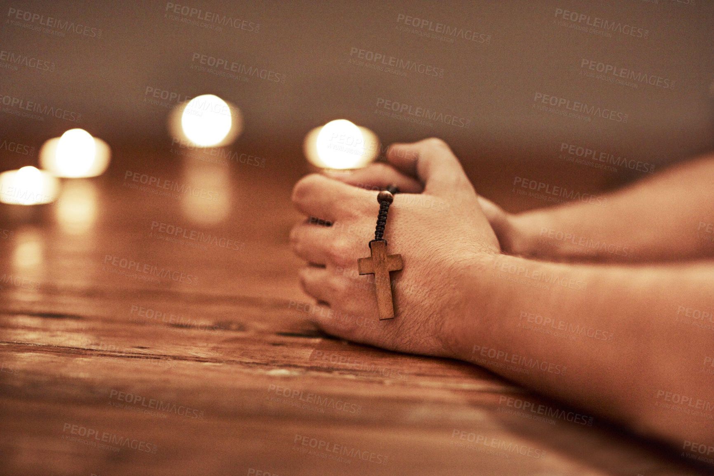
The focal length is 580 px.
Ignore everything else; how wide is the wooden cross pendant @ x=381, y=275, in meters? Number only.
0.021
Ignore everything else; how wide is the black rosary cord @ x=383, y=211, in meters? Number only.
0.005
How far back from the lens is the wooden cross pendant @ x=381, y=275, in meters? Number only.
0.293
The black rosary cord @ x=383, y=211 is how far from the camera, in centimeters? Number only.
30.3
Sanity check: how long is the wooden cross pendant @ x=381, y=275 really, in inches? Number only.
1.5
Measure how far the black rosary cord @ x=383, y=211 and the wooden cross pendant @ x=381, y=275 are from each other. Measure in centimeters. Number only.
3.4
